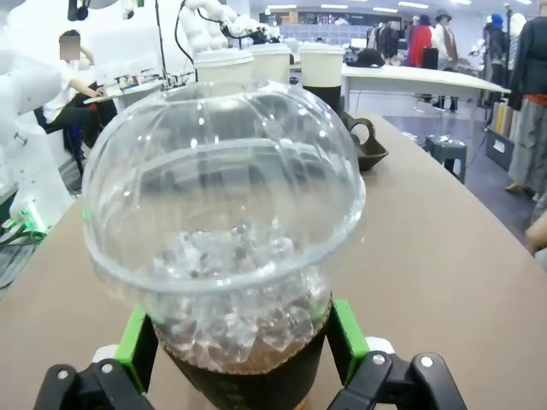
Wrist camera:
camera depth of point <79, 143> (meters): 2.678
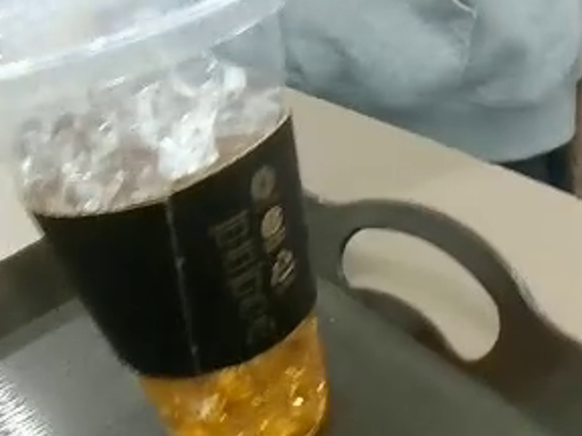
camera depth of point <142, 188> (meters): 0.162
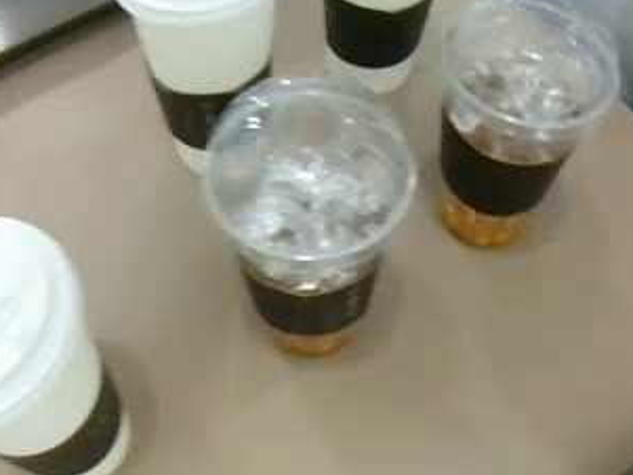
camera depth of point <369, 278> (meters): 0.360
